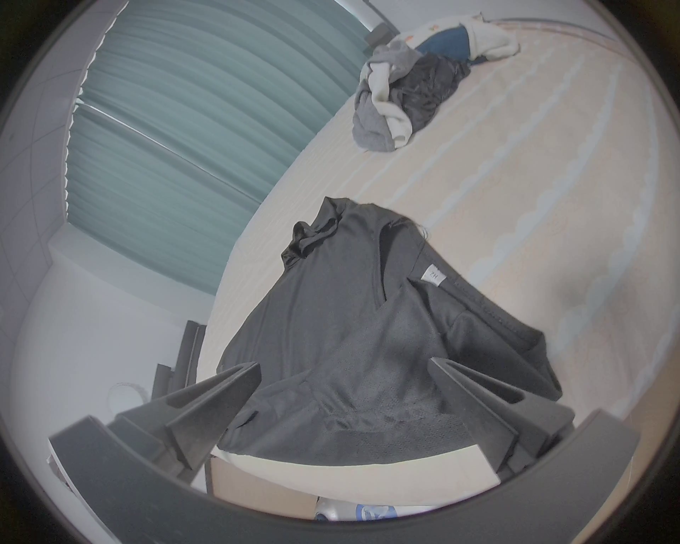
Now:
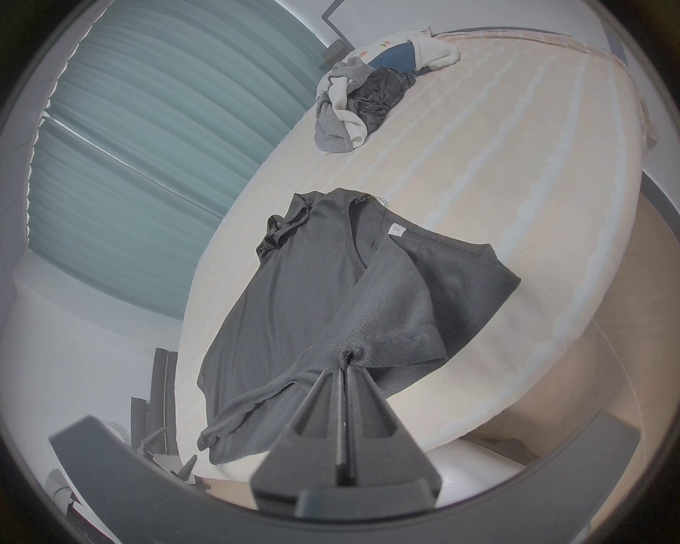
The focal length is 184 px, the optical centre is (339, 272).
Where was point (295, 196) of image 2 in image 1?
[326, 200]
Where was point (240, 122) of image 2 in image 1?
[280, 108]
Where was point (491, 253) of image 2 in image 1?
[543, 349]
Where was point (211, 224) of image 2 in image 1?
[250, 208]
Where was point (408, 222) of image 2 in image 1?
[450, 268]
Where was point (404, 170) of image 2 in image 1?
[454, 189]
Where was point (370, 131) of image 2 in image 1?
[416, 128]
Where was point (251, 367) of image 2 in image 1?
[264, 375]
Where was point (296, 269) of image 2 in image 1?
[318, 289]
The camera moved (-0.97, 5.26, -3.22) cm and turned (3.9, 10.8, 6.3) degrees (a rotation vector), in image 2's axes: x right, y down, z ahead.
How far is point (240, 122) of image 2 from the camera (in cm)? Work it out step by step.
Match in image 1: (280, 108)
Lens distortion: too large to triangulate
Estimated depth ~ 105.8 cm
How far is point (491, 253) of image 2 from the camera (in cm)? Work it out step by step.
Match in image 1: (543, 349)
Lens distortion: too large to triangulate
Estimated depth ~ 12.3 cm
